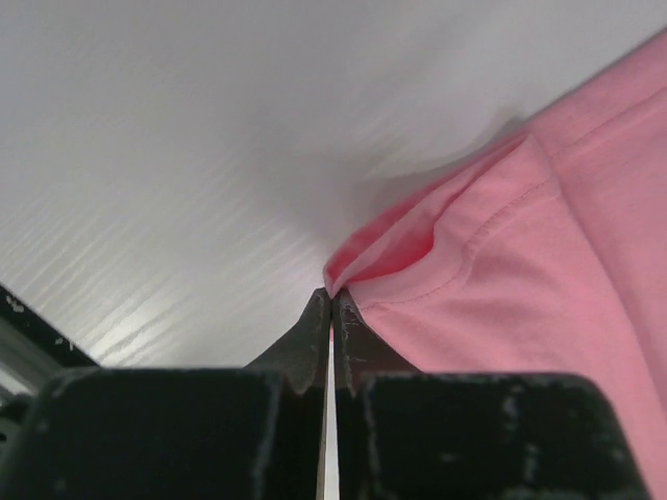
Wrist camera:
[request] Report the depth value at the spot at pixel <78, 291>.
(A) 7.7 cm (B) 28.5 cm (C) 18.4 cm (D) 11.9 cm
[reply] (C)
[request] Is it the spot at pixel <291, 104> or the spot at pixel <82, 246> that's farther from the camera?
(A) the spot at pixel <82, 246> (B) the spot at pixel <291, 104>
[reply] (A)
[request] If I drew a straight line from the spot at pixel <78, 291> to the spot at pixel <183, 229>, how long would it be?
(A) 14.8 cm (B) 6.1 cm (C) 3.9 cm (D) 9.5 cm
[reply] (B)
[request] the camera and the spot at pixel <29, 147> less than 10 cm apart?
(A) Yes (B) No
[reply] (B)
